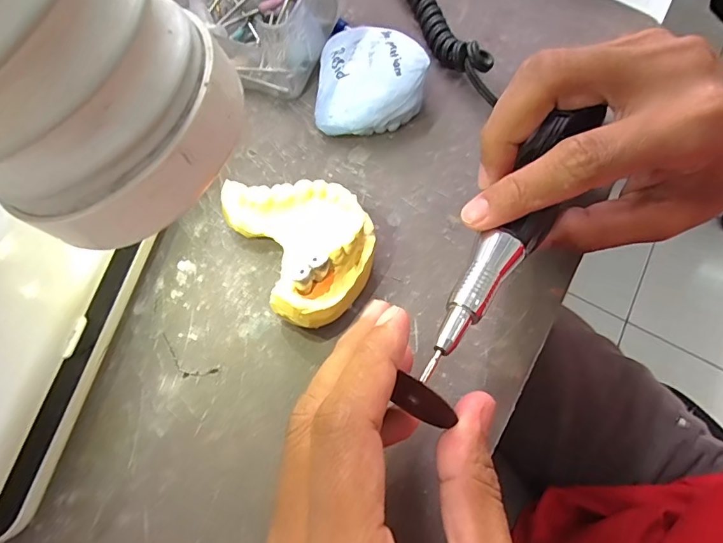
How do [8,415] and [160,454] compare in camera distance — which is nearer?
[8,415]

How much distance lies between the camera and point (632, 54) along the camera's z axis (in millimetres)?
166

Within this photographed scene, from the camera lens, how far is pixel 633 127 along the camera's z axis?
16.0cm

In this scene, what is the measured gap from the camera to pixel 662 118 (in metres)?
0.160

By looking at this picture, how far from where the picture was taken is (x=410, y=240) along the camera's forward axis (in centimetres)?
23.1

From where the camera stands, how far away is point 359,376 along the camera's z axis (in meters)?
0.127

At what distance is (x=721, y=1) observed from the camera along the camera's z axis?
0.881 meters

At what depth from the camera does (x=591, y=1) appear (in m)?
0.317

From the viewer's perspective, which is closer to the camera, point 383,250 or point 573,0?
point 383,250

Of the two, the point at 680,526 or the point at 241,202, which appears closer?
the point at 241,202

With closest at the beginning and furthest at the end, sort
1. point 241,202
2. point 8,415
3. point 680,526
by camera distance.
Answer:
point 8,415 → point 241,202 → point 680,526

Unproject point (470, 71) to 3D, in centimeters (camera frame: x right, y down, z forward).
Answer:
(6.0, -11.1, 26.3)

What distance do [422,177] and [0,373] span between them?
194mm

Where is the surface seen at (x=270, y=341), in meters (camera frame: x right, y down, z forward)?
(-0.040, 0.031, 0.206)

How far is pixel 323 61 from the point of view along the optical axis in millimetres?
258

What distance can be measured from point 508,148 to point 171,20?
12.5 cm

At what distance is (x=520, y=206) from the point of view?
0.171m

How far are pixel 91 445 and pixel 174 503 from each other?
41 mm

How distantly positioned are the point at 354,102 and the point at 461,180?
0.225 ft

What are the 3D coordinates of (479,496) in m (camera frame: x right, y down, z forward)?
(0.034, 0.065, 0.136)

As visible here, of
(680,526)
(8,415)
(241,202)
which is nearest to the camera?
(8,415)

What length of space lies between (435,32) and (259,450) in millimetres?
248

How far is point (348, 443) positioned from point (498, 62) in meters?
0.260
